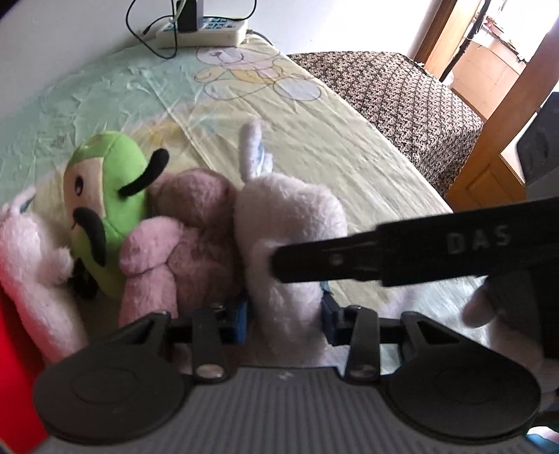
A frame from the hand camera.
Input: How far into the scene is pixel (458, 70), counting from the camera, in centimeters?
Output: 160.7 cm
Input: Please give distance of pixel (366, 160) from pixel (254, 248). (Unit: centimeters)
Output: 19.1 cm
Input: Could you figure out which of pixel (388, 115) and pixel (366, 160) is farther away?
Output: pixel (388, 115)
